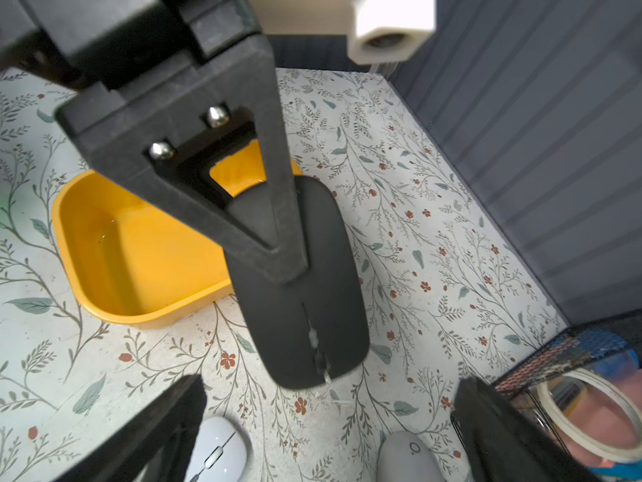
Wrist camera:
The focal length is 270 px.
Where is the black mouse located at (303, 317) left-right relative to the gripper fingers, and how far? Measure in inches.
left by 0.6 inches
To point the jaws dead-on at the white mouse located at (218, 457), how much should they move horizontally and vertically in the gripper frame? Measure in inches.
left by 3.8 inches / down by 6.6 inches
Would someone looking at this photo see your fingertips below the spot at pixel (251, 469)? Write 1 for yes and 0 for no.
0
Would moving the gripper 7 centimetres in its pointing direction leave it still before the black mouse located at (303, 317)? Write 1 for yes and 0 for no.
0
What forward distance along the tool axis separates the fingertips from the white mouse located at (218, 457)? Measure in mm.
62 millimetres
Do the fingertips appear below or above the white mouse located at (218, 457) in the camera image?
above
